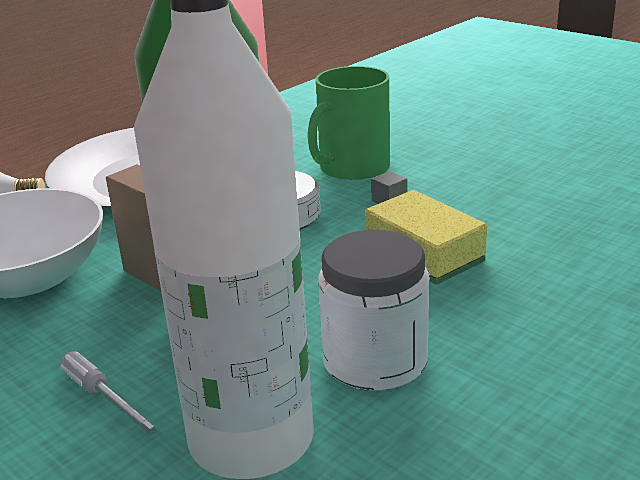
delta depth the mug at column 351, row 122 vs pixel column 495, row 307, in centimetres?
20.1
Judging from the image, how far is the screwdriver at column 98, row 385 from the cube at column 387, row 187, in centimetres?
37.1
Report the depth value at the cube at column 387, row 187. Give it in centimetres.
85.0
How far is the bottle at column 227, row 245 from where the picture was taken, in centimetres?
45.3
What is the true 3D distance from the bottle at column 227, row 245 to the mug at column 351, row 122, in centimetres?
46.9
Estimate the distance that separates pixel column 458, row 197 and pixel column 568, row 215. Give it in centimetres.
11.5
What is the depth value of the screwdriver at column 98, row 385, in centimetres?
61.1
